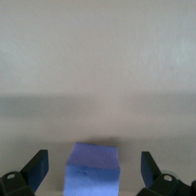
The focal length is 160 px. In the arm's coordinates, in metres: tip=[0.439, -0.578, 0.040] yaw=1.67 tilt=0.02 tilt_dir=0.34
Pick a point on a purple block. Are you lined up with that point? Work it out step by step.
Purple block: pixel (91, 175)
Going straight down, the gripper lands at: (95, 155)
Gap right in the picture ≈ -0.003 m
Gap up in the picture ≈ -0.014 m
Picture right, in the arm's axes = (cos(yaw), sin(yaw)) = (cos(1.67), sin(1.67)) = (-0.099, 0.995)
Picture up, in the arm's axes = (-sin(yaw), cos(yaw)) = (-0.995, -0.099)
Move = gap right × picture right + gap up × picture up = -0.003 × (-0.099, 0.995) + (-0.014) × (-0.995, -0.099) = (0.014, -0.002) m
New position = tip + move = (0.439, -0.578) + (0.014, -0.002) = (0.453, -0.580) m
Distance to move = √(0.014² + (-0.002)²) = 0.014 m
Lined up (within 0.02 m)? 0.014 < 0.02, so yes
